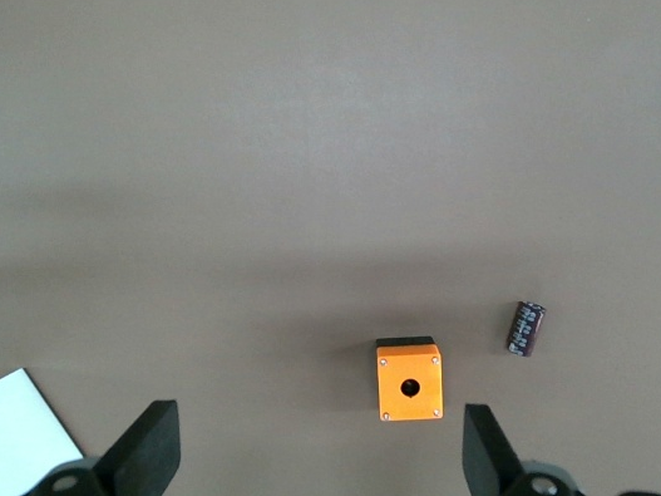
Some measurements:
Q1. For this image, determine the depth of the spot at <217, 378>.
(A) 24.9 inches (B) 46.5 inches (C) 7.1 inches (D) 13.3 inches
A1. A

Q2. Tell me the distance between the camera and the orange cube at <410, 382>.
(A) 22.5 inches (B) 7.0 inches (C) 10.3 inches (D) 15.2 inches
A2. A

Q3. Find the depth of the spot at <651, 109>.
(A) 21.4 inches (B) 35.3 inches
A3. A

